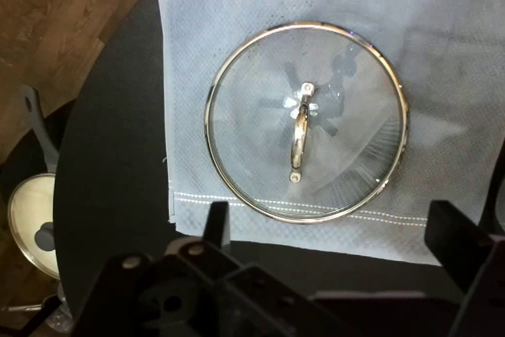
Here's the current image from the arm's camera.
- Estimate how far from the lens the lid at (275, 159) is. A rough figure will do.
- 48 cm
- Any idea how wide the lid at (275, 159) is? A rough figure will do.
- 25 cm
